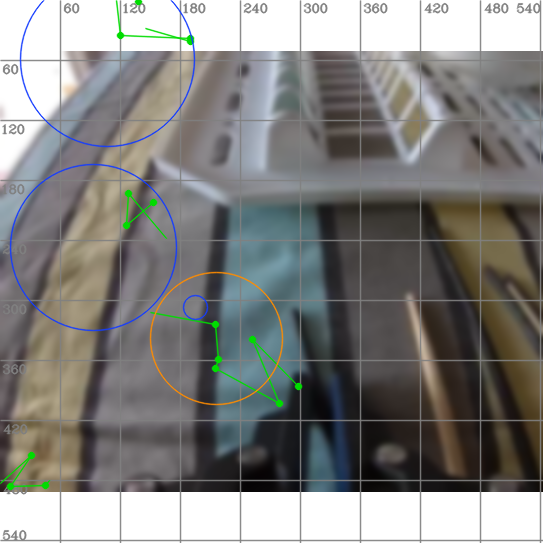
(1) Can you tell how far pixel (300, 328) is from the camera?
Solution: 141 mm.
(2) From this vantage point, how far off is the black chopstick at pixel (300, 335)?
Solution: 139 mm.
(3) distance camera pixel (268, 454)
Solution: 78 mm.
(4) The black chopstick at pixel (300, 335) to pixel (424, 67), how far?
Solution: 279 mm.
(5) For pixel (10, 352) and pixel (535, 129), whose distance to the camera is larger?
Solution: Pixel (535, 129).
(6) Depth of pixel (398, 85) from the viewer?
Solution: 209 mm.
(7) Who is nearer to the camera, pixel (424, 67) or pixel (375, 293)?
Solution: Pixel (375, 293).
